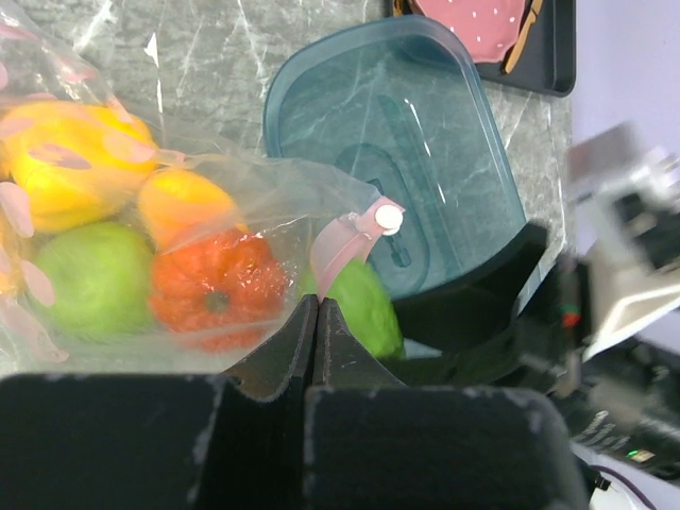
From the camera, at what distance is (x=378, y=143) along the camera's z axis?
1.500 feet

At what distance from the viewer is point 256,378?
76mm

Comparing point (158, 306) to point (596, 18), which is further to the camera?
point (596, 18)

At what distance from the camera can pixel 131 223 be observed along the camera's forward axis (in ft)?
0.860

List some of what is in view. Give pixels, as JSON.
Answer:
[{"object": "zip-top bag", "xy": [244, 180]}]

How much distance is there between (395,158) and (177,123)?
0.233m

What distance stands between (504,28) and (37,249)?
1.870ft

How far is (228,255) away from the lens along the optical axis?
9.97 inches

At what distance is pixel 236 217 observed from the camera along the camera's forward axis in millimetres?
266

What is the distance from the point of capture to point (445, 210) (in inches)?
20.06

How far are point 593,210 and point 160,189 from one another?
24.0 cm

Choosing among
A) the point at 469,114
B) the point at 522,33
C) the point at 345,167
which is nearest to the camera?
the point at 345,167

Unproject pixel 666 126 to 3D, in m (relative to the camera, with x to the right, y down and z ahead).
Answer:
(0.460, -0.183, 0.576)

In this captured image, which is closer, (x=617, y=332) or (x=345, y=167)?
(x=617, y=332)

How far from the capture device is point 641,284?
0.144 m

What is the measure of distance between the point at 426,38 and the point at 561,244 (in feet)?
1.327

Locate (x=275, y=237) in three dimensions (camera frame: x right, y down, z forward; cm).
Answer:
(-3.9, -1.3, 25.7)

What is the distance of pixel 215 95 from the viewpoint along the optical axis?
368 mm
